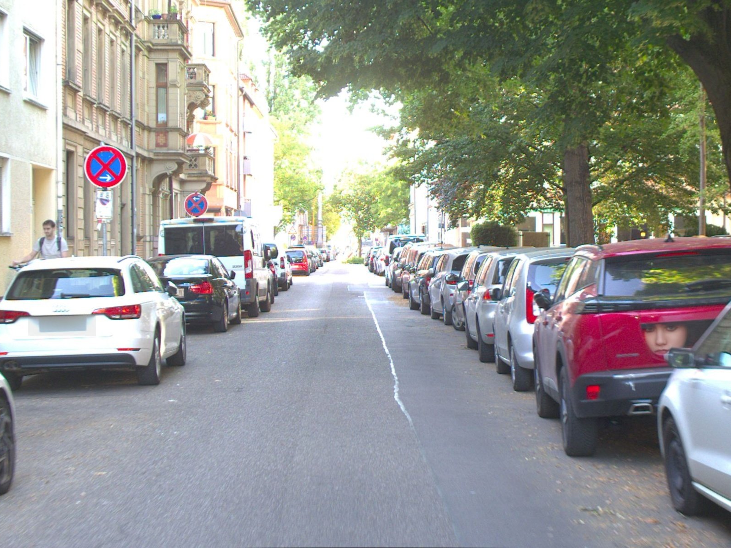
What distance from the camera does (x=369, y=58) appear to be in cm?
2800

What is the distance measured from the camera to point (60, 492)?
9.96m

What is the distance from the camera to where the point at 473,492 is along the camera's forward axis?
32.2 ft

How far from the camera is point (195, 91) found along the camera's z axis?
53.2 meters

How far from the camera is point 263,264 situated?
33224mm

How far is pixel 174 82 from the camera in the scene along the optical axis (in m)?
51.8

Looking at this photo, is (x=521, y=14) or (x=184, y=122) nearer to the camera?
(x=521, y=14)

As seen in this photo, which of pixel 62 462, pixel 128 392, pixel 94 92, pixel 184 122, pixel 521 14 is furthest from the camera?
pixel 184 122

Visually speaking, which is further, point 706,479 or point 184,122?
point 184,122

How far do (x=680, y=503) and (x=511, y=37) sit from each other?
1982cm

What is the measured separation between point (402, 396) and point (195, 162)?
127ft

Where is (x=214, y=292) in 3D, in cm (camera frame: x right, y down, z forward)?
(-262, 33, 2721)

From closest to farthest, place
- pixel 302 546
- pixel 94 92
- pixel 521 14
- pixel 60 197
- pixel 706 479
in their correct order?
pixel 302 546 → pixel 706 479 → pixel 521 14 → pixel 60 197 → pixel 94 92

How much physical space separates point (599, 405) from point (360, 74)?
19184 millimetres

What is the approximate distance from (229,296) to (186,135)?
24872 mm

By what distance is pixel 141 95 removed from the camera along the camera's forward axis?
46.7m

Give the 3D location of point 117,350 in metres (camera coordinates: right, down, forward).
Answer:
(-2.60, 0.80, 16.39)

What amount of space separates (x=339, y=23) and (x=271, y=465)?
19.1 m

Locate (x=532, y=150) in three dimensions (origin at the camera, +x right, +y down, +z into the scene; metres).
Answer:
(5.83, -4.26, 54.55)

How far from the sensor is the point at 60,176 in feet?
112

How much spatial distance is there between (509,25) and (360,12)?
4.53 metres

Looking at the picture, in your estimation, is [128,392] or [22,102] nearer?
[128,392]

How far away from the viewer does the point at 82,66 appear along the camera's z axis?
1438 inches
